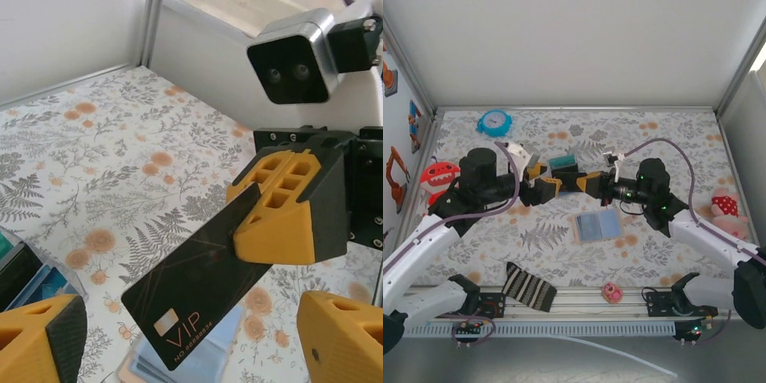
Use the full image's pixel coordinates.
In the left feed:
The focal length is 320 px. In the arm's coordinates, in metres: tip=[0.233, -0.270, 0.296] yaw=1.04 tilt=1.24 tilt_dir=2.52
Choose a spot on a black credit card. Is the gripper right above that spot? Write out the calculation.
Black credit card: pixel (195, 287)
Going straight down, the gripper lands at: (157, 367)
Error right in the image ≈ 0.013 m
Error up in the image ≈ 0.029 m
Image right, in the arm's axes = (cos(yaw), sin(yaw)) = (cos(1.04), sin(1.04)) = (0.506, 0.862)
Image up, in the arm's axes = (-sin(yaw), cos(yaw)) = (-0.862, 0.506)
Move = error right * image right + error up * image up = 0.013 * (0.506, 0.862) + 0.029 * (-0.862, 0.506) = (-0.018, 0.026) m
Target = tip + move = (0.233, -0.270) + (-0.018, 0.026) = (0.215, -0.244) m
Distance to move = sqrt((-0.018)^2 + 0.026^2) = 0.032 m
Lined up (within 0.02 m)? 0.032 >= 0.02, so no
